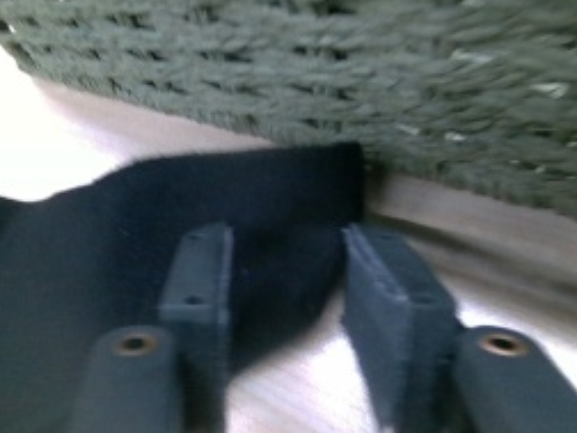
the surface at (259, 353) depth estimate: 9 cm
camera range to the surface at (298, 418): 10 cm
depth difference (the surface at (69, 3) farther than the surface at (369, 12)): 4 cm
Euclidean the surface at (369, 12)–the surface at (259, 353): 6 cm
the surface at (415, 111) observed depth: 10 cm
